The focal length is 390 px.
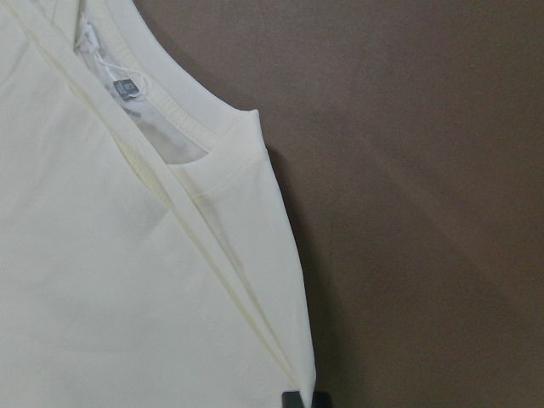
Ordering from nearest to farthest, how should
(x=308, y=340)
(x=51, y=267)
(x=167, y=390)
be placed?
(x=308, y=340) → (x=167, y=390) → (x=51, y=267)

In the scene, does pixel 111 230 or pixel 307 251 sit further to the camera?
pixel 111 230

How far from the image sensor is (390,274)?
0.20m

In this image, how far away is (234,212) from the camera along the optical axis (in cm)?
21.8

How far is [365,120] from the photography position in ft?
0.69

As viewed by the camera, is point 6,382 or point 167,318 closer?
point 167,318

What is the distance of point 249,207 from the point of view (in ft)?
0.71

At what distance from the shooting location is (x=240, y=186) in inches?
8.66

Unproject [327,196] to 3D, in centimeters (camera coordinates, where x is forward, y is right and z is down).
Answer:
(21.1, 2.9, -0.3)

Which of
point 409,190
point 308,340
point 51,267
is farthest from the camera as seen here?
point 51,267

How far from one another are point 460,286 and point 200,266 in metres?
0.14

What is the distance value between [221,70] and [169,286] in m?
0.13

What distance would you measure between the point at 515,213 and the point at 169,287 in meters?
0.18

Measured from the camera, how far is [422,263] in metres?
0.20

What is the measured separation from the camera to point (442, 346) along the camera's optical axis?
191 mm

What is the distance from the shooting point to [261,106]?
223 mm

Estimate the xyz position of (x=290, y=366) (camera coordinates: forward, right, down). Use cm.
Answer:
(18.3, 0.8, 7.6)

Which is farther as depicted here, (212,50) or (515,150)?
(212,50)

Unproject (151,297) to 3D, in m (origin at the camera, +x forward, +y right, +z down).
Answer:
(0.230, -0.071, 0.056)

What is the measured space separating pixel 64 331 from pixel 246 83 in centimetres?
18.9

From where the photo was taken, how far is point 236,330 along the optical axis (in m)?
0.21

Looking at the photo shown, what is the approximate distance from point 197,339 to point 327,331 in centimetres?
7.3

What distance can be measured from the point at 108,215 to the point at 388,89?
17.9 cm
